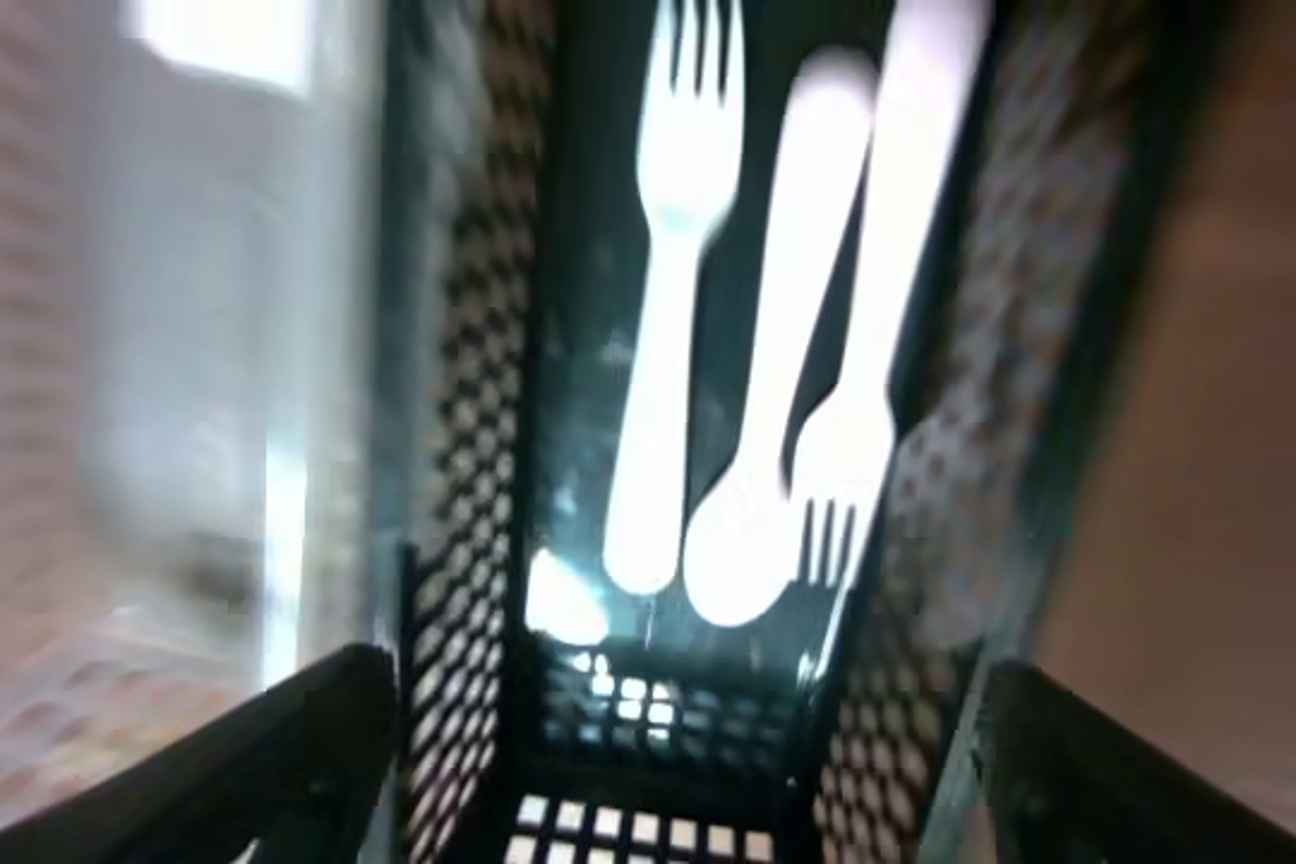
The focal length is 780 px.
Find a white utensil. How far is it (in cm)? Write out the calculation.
Position in the image: (740, 550)
Edge pixels: (728, 624), (826, 51)
Size in pixels = sqrt((826 - 728)**2 + (624 - 51)**2) = 581 px
True size ~ 15.9 cm
Distance from the camera = focal length * true size / size in pixels = 780 * 15.9 / 581 = 21.3 cm
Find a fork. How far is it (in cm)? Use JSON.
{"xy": [692, 109], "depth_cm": 19.2}
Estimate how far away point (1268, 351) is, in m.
0.212
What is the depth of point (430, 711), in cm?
18.6
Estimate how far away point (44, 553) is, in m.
0.256
